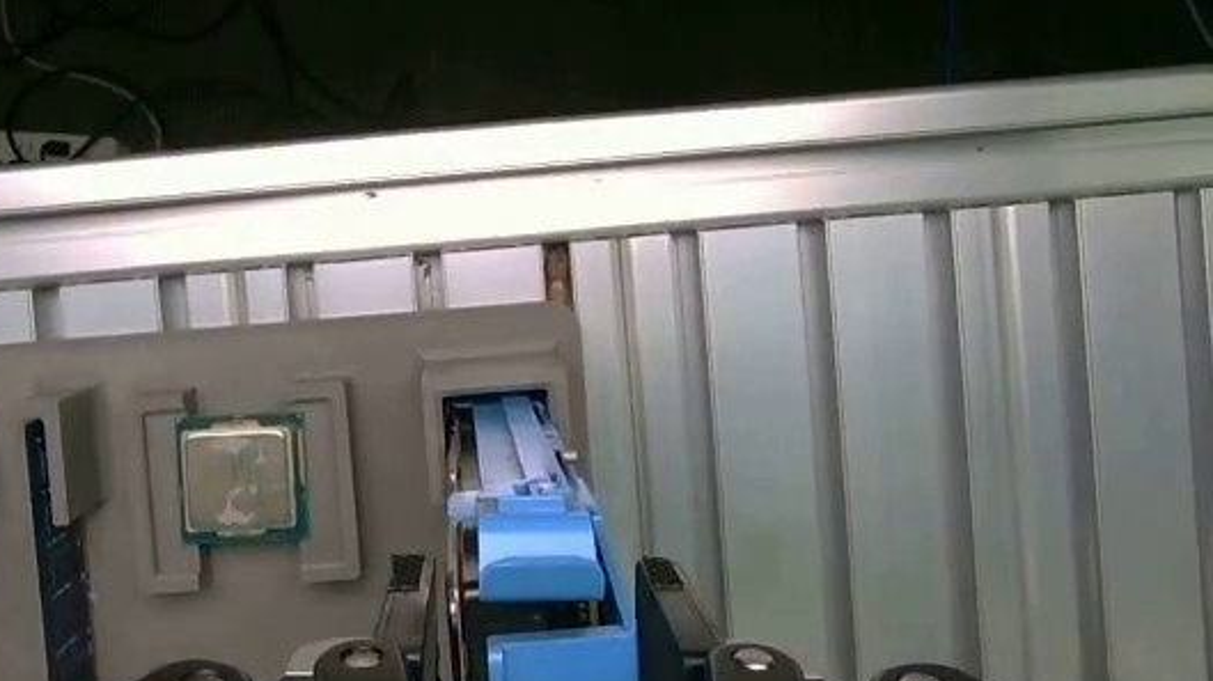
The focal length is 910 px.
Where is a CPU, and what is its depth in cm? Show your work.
Position in the image: (244, 478)
Edges: (180, 483), (306, 477)
Apparent size = √((306 − 180)² + (483 − 477)²) = 126 px
Real size ≈ 3.7 cm
Depth = focal length × real size ÷ apparent size = 910 × 3.7 ÷ 126 = 26.7 cm
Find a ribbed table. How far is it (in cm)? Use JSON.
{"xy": [844, 372], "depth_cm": 28.4}
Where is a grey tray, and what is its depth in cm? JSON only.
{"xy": [363, 349], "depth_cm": 27.7}
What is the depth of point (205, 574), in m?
0.273
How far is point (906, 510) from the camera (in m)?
0.285
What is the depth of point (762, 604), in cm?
28.5
